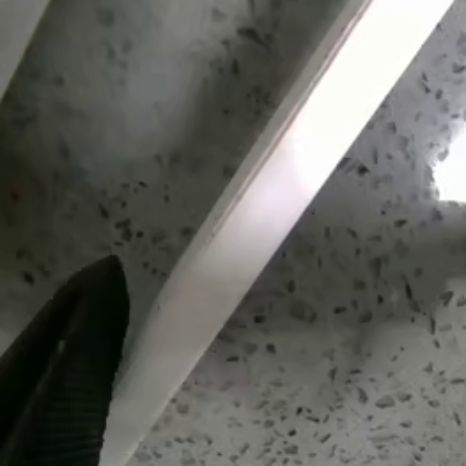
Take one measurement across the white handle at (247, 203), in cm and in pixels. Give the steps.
Physical size ≈ 1.3 cm
Opposite edges: (225, 188), (288, 232)
Size in pixels = √((288 - 225)² + (232 - 188)²) = 77 px
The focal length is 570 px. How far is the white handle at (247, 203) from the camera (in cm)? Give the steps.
Distance = focal length · physical size / size in pixels = 570 · 1.3 / 77 = 9.6 cm
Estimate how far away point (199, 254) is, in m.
0.098
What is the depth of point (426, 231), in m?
0.138
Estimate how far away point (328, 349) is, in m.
0.149
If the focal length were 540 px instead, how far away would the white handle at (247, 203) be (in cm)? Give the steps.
Distance = focal length · physical size / size in pixels = 540 · 1.3 / 77 = 9.1 cm
